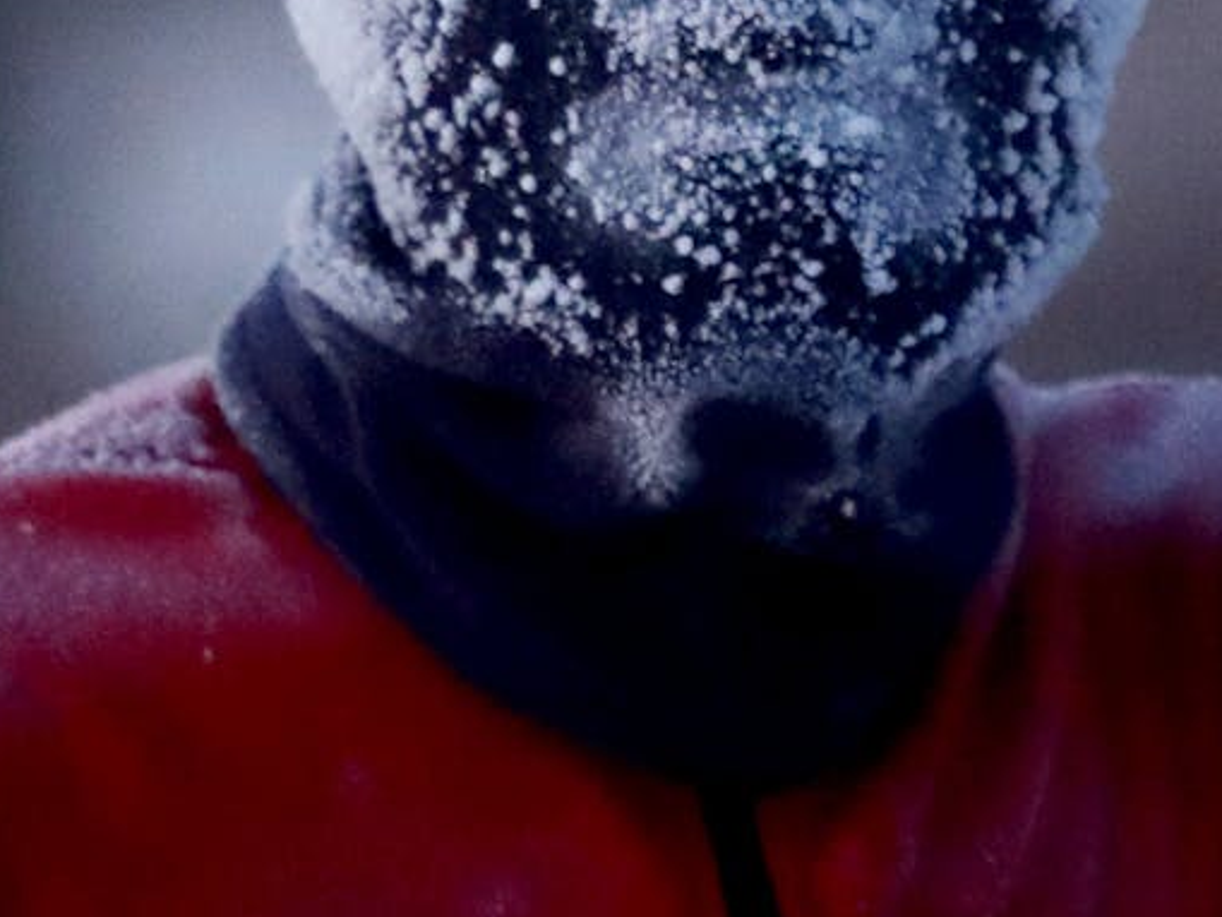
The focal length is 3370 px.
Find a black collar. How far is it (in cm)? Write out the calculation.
Pixel: (627, 586)
Opposite edges: (229, 423), (942, 656)
Size in the image = √((942 − 229)² + (656 − 423)²) = 750 px
Actual size ≈ 18.8 cm
Distance = focal length × actual size / size in the image = 3370 × 18.8 / 750 = 84.5 cm
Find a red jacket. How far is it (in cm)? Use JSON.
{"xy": [1002, 915], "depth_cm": 87.4}
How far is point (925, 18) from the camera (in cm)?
83.8
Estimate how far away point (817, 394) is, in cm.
83.0
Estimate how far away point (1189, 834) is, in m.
0.911
